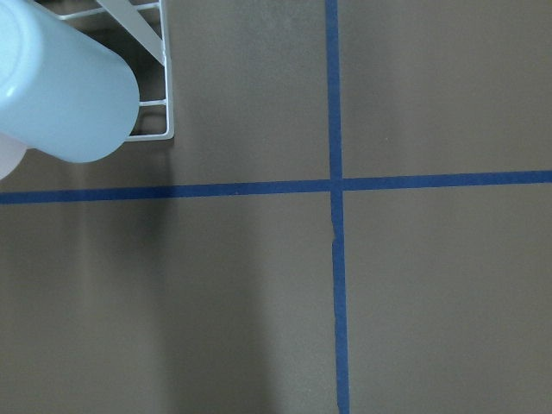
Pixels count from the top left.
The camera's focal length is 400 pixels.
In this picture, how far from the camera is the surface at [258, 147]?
32.7 centimeters.
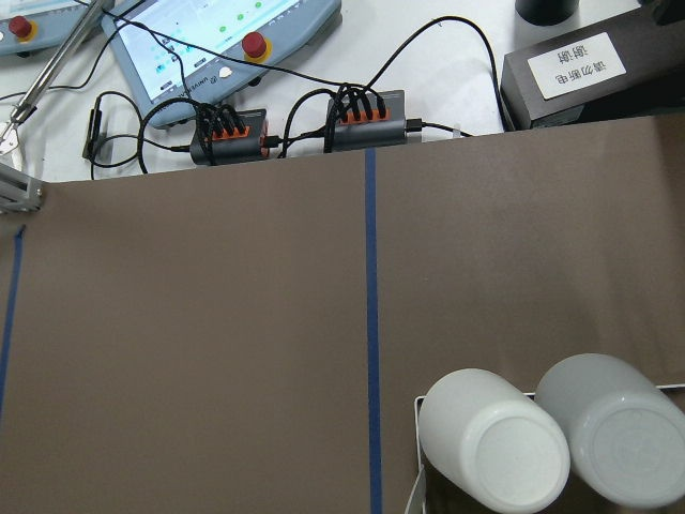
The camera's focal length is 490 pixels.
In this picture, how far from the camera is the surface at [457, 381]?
31.6 centimeters.
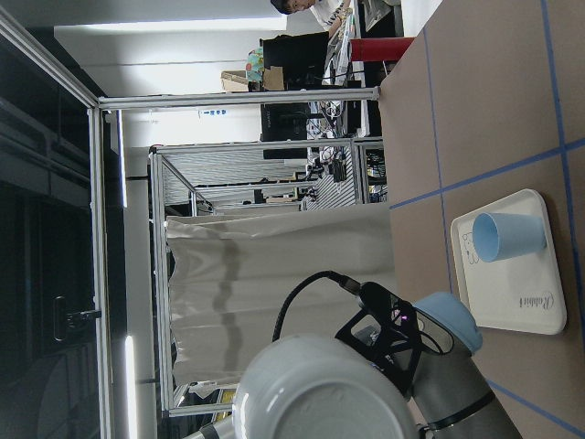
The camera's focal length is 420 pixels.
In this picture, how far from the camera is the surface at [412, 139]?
113.9 centimeters.
